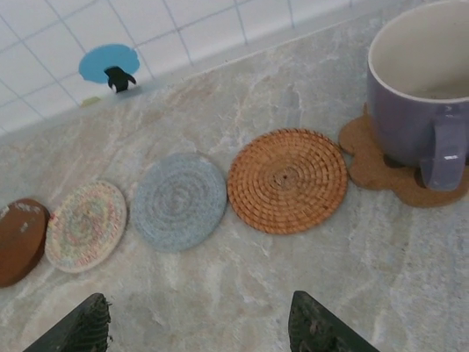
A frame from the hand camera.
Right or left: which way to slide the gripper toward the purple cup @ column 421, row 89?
Easy: right.

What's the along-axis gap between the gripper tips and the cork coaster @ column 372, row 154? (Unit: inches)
7.9 inches forward.

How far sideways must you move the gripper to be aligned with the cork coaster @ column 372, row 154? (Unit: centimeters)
14.7 centimeters to the right, more or less.

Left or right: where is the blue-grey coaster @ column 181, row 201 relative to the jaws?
It's left for the blue-grey coaster @ column 181, row 201.

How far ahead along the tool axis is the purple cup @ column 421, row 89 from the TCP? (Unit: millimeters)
About 225 millimeters.

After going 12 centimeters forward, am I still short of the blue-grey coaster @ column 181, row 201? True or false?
true

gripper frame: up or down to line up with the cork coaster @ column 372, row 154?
In gripper coordinates, pointing straight at the cork coaster @ column 372, row 154 requires the gripper to move down.

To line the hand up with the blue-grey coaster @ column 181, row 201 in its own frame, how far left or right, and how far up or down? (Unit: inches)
It's 0.6 inches to the left and 3.6 inches down.

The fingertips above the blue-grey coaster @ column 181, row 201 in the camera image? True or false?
False.

